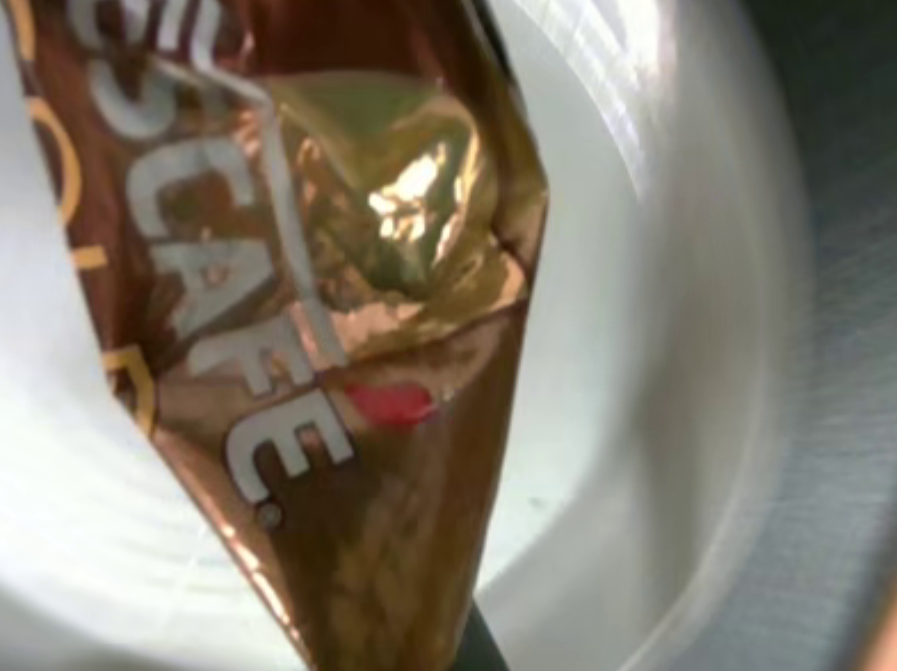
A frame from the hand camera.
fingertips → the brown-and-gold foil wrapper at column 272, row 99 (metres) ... 0.065
